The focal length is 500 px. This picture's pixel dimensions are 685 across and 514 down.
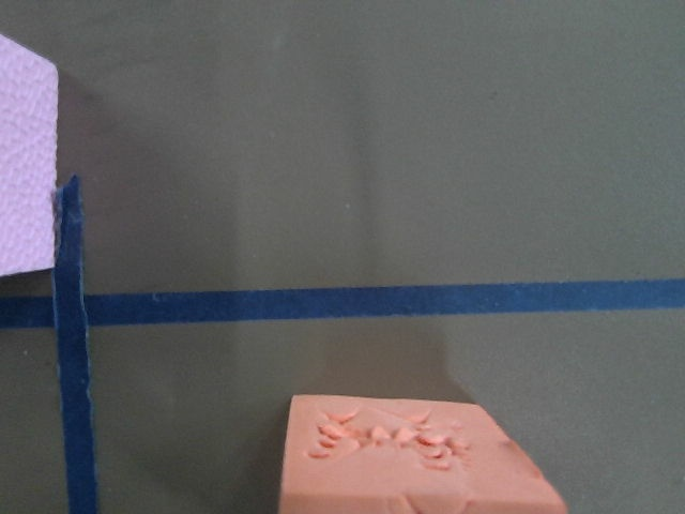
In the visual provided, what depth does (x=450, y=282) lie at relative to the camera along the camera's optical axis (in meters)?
0.162

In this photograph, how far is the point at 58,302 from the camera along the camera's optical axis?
0.504 ft

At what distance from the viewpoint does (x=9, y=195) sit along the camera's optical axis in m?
0.127

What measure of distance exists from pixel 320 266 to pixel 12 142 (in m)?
0.090

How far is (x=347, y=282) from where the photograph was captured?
159 mm

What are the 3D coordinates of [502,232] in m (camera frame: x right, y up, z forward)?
(0.052, 0.009, 0.161)

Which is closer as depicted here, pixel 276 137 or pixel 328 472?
pixel 328 472

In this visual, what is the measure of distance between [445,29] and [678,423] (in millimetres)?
154

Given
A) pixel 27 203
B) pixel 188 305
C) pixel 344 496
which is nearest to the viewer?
pixel 344 496

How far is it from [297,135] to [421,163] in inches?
1.58

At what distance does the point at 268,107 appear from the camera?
15.4cm

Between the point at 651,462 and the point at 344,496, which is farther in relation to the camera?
the point at 651,462

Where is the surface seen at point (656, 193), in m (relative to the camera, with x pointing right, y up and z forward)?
(0.104, 0.022, 0.163)

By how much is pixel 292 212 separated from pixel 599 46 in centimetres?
11.1

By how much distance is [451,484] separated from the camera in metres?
0.110

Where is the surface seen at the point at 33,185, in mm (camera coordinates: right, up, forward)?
(-86, 20, 138)

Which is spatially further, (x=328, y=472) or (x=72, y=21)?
(x=72, y=21)

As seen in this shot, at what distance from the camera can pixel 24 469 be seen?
15.7 cm

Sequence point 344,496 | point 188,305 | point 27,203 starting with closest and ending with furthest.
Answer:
point 344,496, point 27,203, point 188,305

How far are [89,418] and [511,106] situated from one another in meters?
0.167

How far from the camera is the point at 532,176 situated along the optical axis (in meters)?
0.161

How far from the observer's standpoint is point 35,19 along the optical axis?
0.483ft

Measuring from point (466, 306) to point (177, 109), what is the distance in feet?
0.362
